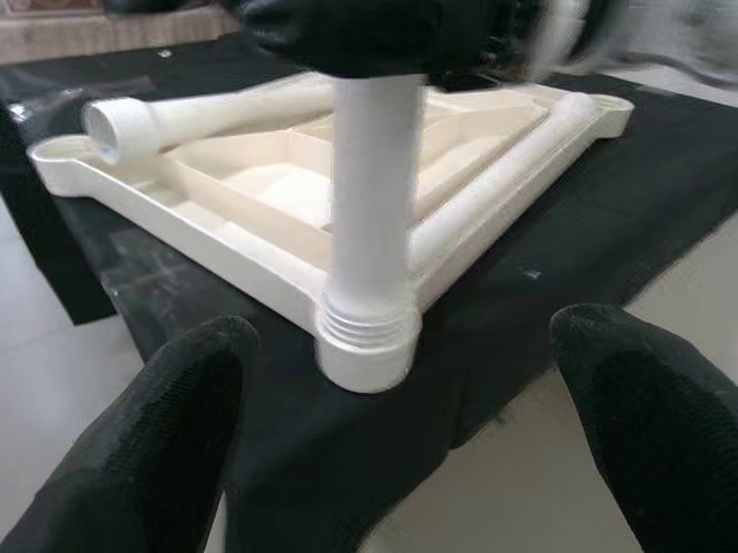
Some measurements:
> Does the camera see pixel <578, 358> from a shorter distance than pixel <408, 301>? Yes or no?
Yes
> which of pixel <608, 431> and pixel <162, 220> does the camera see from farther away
Pixel <162, 220>
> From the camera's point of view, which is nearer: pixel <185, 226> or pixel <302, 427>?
Pixel <302, 427>
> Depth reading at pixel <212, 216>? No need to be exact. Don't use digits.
Thirty-eight centimetres
